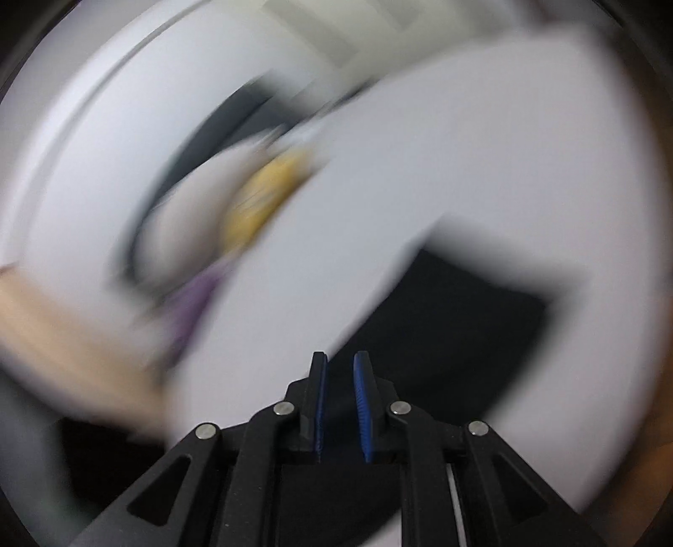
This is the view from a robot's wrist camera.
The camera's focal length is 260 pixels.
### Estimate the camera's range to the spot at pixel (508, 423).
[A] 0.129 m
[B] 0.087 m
[A]

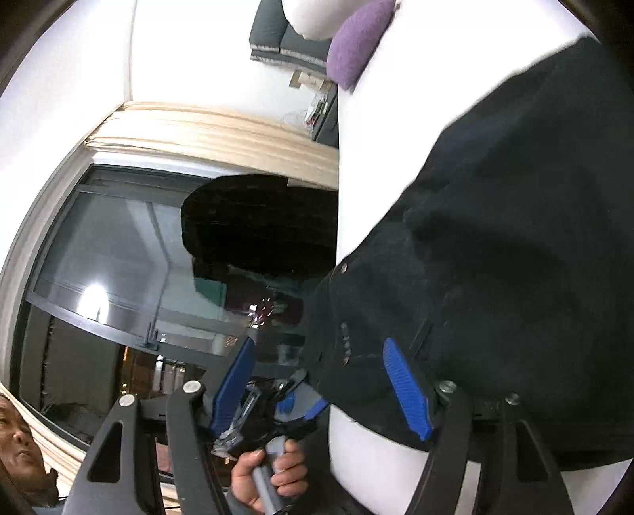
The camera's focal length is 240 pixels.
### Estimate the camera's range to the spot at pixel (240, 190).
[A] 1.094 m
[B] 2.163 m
[A]

